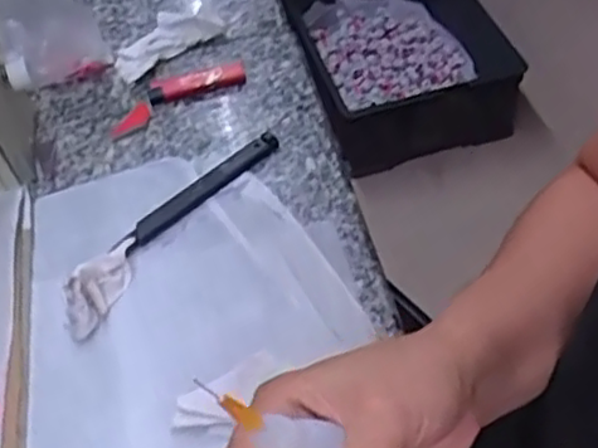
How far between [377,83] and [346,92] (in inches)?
3.52

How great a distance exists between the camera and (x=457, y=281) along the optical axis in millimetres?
1752

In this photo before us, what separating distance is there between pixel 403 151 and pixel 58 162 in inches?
48.59

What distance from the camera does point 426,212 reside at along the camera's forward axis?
70.13 inches

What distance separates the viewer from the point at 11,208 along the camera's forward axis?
552 mm

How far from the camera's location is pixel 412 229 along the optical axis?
1756mm

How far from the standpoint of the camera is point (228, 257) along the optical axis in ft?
1.729

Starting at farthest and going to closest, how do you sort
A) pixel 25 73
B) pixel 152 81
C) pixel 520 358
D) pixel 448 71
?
pixel 448 71, pixel 152 81, pixel 25 73, pixel 520 358

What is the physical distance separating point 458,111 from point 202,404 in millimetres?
1479

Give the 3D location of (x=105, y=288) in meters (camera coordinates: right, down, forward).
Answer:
(-0.122, 0.041, 0.499)

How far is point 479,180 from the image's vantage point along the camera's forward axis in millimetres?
1844

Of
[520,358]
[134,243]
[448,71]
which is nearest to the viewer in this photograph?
[520,358]

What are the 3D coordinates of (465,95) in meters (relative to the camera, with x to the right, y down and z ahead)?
(0.381, -0.296, 1.802)

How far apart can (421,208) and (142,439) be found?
1.401m

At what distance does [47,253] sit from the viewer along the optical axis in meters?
0.526

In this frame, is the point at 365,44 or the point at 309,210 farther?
the point at 365,44

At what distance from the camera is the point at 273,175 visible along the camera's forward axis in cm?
57.8

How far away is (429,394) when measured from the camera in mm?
267

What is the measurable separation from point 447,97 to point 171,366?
1441 mm

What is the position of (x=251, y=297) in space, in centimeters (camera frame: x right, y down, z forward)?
(-3.0, 4.7, 50.0)

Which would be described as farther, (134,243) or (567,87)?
(567,87)

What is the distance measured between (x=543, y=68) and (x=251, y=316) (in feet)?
5.202

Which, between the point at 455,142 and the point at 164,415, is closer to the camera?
the point at 164,415
